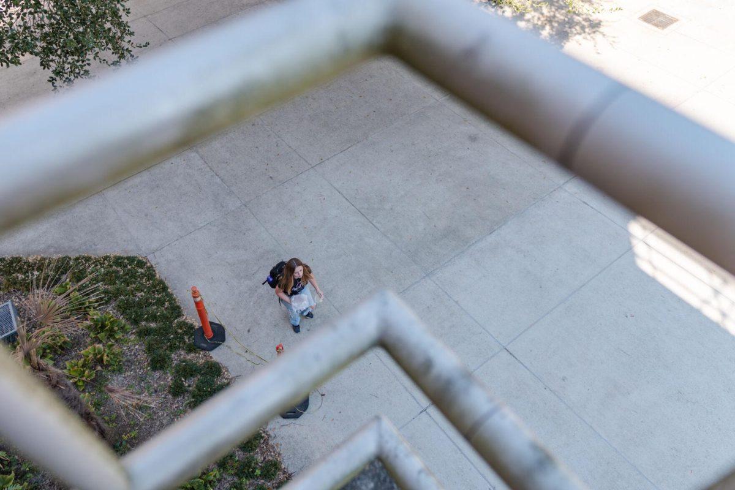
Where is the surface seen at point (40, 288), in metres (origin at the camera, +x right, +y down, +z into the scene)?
(-3.83, 0.51, 6.81)

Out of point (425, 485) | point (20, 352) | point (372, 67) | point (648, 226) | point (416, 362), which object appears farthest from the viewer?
point (372, 67)

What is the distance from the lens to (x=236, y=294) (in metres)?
7.01

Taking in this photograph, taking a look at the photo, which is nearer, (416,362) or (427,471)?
(416,362)

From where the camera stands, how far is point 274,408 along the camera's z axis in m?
1.56

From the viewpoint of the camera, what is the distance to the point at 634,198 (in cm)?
78

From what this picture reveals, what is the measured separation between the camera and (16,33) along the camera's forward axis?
6008 millimetres

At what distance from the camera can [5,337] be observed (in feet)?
20.7

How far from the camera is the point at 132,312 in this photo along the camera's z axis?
6770mm

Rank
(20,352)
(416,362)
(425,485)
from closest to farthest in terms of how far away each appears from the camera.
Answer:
(416,362), (425,485), (20,352)

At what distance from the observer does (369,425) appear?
91.7 inches

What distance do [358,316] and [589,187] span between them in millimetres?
903

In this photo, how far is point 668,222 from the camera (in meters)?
0.76

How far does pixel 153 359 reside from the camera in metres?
6.35

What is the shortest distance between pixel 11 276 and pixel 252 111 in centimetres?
756

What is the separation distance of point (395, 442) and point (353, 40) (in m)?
1.78

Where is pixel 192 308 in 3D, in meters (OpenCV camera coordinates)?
(-2.06, 0.75, 6.86)

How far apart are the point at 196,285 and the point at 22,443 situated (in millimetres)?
6383

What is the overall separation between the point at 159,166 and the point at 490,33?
836 centimetres

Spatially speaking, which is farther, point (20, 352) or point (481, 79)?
point (20, 352)

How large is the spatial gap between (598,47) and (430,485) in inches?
379

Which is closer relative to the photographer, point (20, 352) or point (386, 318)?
point (386, 318)

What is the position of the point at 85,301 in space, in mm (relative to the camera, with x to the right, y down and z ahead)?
(-3288, 660, 6773)
